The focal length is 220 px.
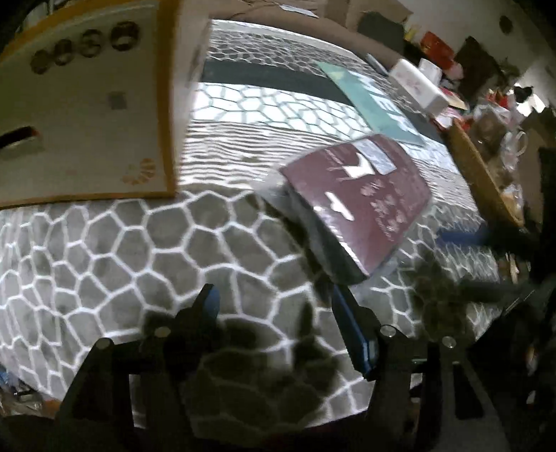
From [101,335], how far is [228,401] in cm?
9.6

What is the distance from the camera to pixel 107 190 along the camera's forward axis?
13.0 centimetres

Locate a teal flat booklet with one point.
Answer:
(377, 103)

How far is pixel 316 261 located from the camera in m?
0.17

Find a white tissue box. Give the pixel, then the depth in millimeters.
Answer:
(419,86), 400 millimeters

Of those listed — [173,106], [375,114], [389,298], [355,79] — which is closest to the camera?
[173,106]

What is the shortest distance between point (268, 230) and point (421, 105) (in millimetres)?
558

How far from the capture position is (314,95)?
0.29 m

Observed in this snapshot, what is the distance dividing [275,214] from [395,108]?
1.313 feet

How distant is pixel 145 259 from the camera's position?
13.2 cm

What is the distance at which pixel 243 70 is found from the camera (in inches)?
10.87

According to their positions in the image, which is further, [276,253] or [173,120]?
[276,253]

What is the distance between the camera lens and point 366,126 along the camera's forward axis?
29.1cm

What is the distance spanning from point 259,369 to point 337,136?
259 mm

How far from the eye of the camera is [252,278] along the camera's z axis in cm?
14.9

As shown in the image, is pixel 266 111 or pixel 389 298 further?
pixel 266 111

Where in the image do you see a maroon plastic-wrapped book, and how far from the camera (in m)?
(362, 199), 0.154 m

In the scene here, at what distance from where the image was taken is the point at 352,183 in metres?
0.16

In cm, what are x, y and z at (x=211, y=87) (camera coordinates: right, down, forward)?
(-8.5, -18.0, 23.5)

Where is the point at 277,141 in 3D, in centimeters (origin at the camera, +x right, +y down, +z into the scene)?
(0.0, -8.8, 21.7)
